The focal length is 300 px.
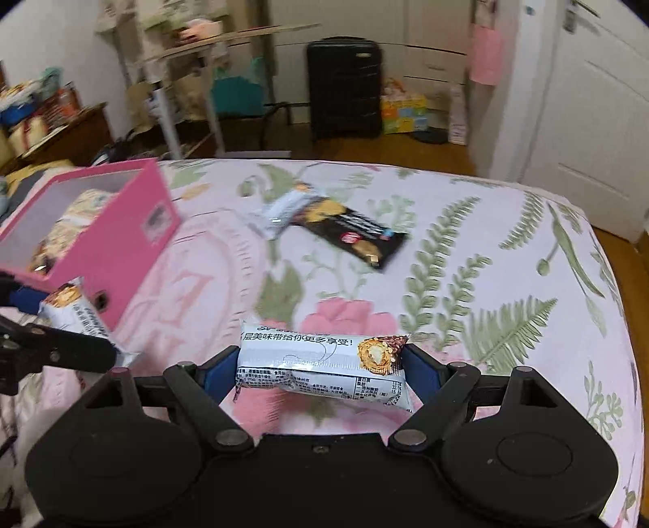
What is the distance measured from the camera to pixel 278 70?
1.349 meters

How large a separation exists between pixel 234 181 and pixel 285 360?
393mm

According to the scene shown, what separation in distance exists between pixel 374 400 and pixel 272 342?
0.052 metres

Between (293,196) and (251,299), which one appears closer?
(251,299)

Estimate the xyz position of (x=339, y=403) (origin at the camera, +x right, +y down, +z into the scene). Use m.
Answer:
(0.015, 0.093, 0.222)

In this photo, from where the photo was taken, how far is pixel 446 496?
0.132 ft

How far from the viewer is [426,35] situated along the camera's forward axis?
1102 millimetres

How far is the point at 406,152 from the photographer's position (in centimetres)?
135.4

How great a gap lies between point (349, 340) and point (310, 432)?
0.381 feet

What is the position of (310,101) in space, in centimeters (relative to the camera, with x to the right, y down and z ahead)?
(-4.7, -90.9, 133.4)

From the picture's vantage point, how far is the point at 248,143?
138.8cm

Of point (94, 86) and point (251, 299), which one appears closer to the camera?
point (251, 299)

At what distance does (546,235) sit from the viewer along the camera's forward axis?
31.8 centimetres

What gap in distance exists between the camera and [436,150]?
1.370 m

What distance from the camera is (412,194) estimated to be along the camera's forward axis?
38.6 cm

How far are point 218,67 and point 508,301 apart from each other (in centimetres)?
173.9

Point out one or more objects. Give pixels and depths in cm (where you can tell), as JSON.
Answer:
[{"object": "white rack", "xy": [168, 124], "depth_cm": 89.7}, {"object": "white door", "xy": [600, 122]}, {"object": "black suitcase", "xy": [344, 87], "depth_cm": 124.0}, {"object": "bed", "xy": [507, 284], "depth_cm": 27.8}]

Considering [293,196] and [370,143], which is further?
[370,143]
